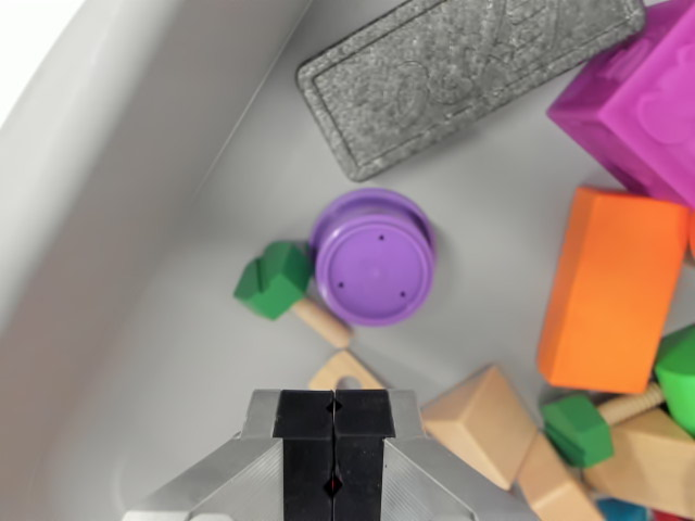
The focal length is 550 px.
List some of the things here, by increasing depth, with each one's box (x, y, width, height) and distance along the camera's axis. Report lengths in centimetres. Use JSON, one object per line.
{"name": "magenta cube", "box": [548, 0, 147, 207], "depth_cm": 19.3}
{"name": "purple plastic cup", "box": [309, 188, 126, 139], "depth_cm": 22.3}
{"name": "green wooden nut", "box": [235, 242, 78, 78], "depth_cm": 22.8}
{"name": "orange block", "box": [538, 188, 152, 205], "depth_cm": 23.9}
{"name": "natural wooden block", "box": [518, 433, 86, 88], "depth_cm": 25.0}
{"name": "green wooden toy hammer", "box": [542, 325, 153, 143], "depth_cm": 25.3}
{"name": "green wooden nut", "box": [541, 394, 73, 74], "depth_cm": 25.3}
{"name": "natural wooden block", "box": [422, 366, 114, 124], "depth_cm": 26.2}
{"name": "natural wooden block", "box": [584, 409, 111, 109], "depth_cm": 26.4}
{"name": "natural wooden block", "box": [308, 351, 75, 40], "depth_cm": 26.7}

